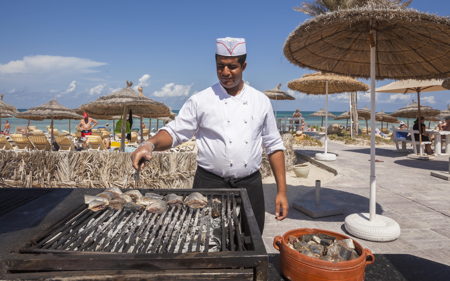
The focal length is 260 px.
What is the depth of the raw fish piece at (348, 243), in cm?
166.7
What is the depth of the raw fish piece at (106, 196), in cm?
171.4
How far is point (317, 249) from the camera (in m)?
1.65
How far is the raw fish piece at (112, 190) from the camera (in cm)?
181.4
